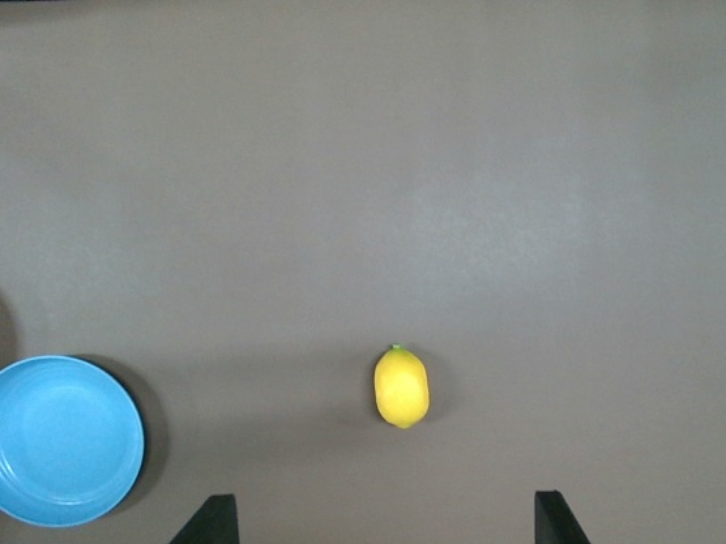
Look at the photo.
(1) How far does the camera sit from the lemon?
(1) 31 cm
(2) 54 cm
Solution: (2) 54 cm
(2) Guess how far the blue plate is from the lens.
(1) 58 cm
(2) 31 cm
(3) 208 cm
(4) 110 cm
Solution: (1) 58 cm
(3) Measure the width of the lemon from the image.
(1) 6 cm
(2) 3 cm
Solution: (1) 6 cm
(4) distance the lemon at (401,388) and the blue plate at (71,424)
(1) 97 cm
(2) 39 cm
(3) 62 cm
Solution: (2) 39 cm
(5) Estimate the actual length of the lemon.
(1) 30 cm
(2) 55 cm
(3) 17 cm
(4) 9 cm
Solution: (4) 9 cm
